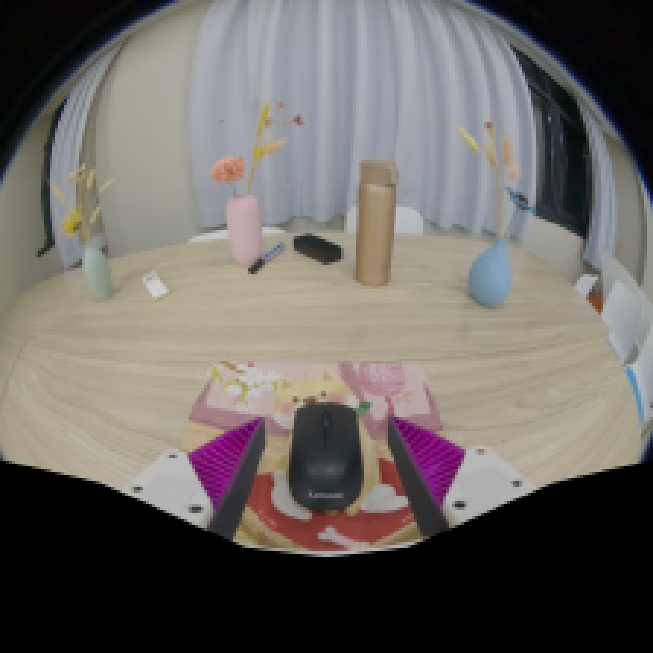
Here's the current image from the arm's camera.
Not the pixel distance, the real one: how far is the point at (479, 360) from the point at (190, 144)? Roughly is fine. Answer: 46 in
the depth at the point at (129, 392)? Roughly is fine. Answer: 10 in
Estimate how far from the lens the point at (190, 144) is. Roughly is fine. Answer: 28 in
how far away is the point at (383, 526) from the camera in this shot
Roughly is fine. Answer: 6 in
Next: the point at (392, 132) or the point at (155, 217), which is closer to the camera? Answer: the point at (392, 132)
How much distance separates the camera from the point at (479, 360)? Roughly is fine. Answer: 12 in
